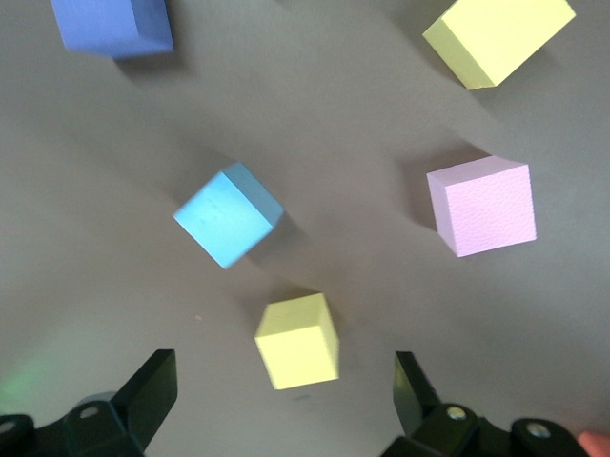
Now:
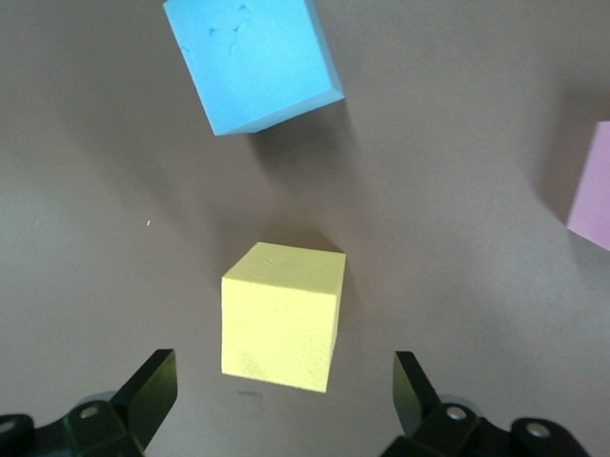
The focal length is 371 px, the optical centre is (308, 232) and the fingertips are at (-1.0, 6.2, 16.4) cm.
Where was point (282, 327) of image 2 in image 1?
[298, 352]
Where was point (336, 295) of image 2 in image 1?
[320, 324]
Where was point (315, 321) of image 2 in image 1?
[315, 342]
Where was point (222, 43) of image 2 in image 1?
[210, 224]
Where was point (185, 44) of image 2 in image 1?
[189, 229]
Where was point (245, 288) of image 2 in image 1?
[270, 339]
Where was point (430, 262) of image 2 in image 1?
[373, 279]
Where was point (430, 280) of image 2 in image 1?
[378, 289]
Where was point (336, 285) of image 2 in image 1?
[319, 317]
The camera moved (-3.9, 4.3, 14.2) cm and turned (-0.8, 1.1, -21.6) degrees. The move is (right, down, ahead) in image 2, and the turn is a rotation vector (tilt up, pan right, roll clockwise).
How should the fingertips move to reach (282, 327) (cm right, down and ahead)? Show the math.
In image 1: (298, 352)
Lens distortion: small
With the camera's turn undone = (298, 352) rotated by (0.8, -1.1, 21.6) degrees = (249, 333)
Parallax in x = 249 − 282 = -33 px
Pixels from centre = 249 − 308 = -59 px
Depth = (focal length × move right − pixels from centre × move ahead) ÷ parallax = (371 × (-3.9) − (-59) × 14.2) ÷ (-33) = (-1446.9 − (-837.8)) ÷ (-33) = -609.1 ÷ (-33) = 18.5 cm
Right of the camera = (x − centre x) × depth ÷ focal length = (282 − 308) × 18.5 ÷ 371 = -1.3 cm
Down from the camera = (y − centre y) × depth ÷ focal length = (327 − 232) × 18.5 ÷ 371 = 4.7 cm
From the fingertips = (right, down, depth) − fingertips = (-1.3, 4.7, 18.5) − (-1.0, 6.2, 16.4) = (-0.3, -1.5, 2.1) cm
Would closing now pinch that exact spot? no
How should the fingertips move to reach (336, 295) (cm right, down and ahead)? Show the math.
In image 1: (320, 324)
Lens distortion: small
With the camera's turn undone = (320, 324) rotated by (0.8, -1.1, 21.6) degrees = (279, 315)
Parallax in x = 279 − 336 = -57 px
Pixels from centre = 279 − 308 = -29 px
Depth = (focal length × move right − pixels from centre × move ahead) ÷ parallax = (371 × (-3.9) − (-29) × 14.2) ÷ (-57) = (-1446.9 − (-411.8)) ÷ (-57) = -1035.1 ÷ (-57) = 18.2 cm
Right of the camera = (x − centre x) × depth ÷ focal length = (336 − 308) × 18.2 ÷ 371 = 1.4 cm
Down from the camera = (y − centre y) × depth ÷ focal length = (295 − 232) × 18.2 ÷ 371 = 3.1 cm
From the fingertips = (right, down, depth) − fingertips = (1.4, 3.1, 18.2) − (-1.0, 6.2, 16.4) = (2.4, -3.1, 1.8) cm
Would closing now pinch that exact spot? no
